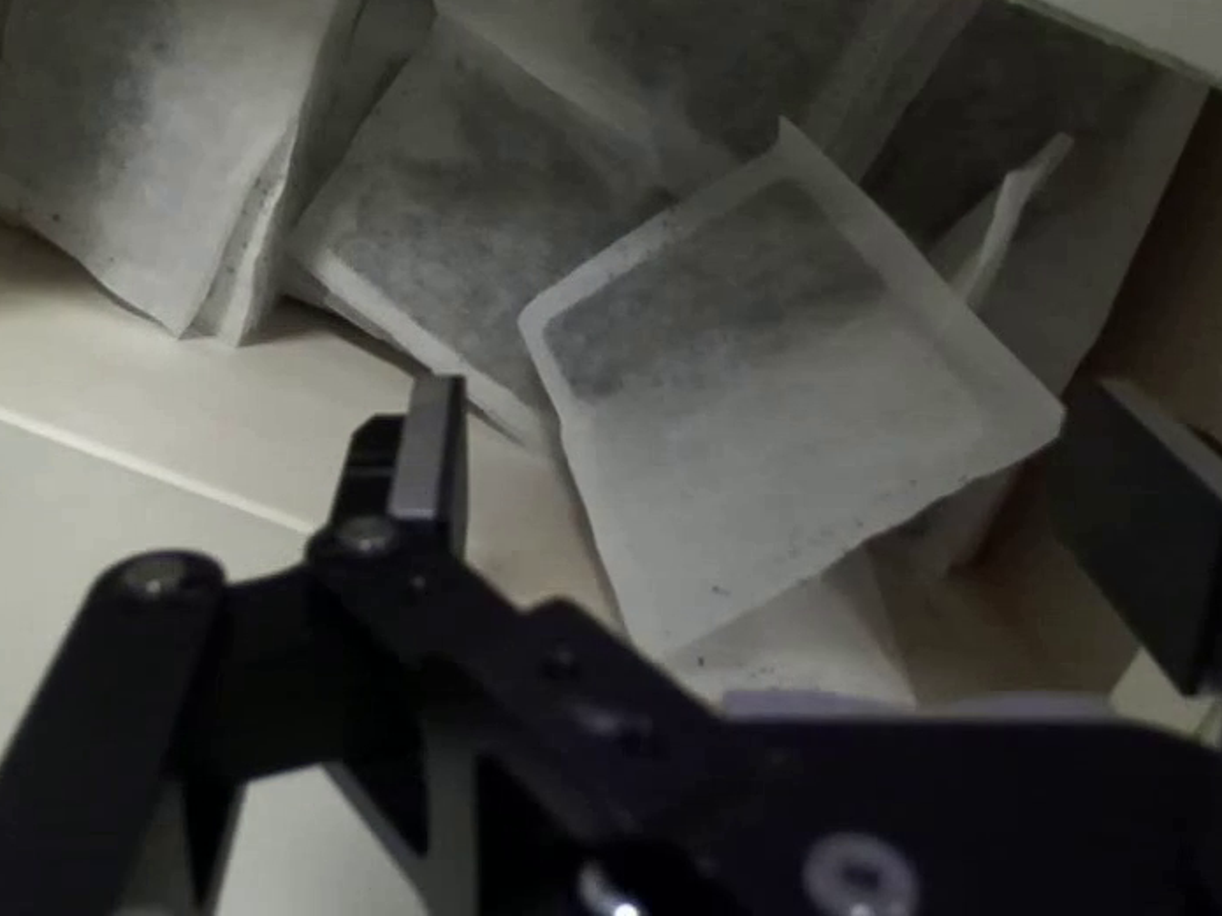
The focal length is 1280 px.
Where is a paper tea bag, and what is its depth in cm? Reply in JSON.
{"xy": [793, 394], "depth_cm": 20.0}
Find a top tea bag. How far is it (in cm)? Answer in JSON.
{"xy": [700, 7], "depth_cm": 23.1}
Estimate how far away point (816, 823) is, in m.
0.077
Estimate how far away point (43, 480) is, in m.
0.193
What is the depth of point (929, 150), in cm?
25.4
